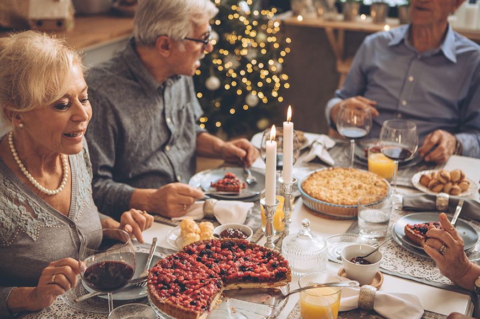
Distance of the cloth napkin at 220,211 from the lens?
6 feet
Which object, the tart crust at 213,275 or the glass pie dish at 330,206, has more distance to the camera?
the glass pie dish
Who is nearer to the camera, point 221,212 or the cake server at 277,293?
the cake server at 277,293
Measured from the camera, is the wine glass at 107,260 farther than point 161,131?
no
What is the depth value of point 33,226?
5 feet
Depth estimate for point 249,259, please.
5 feet
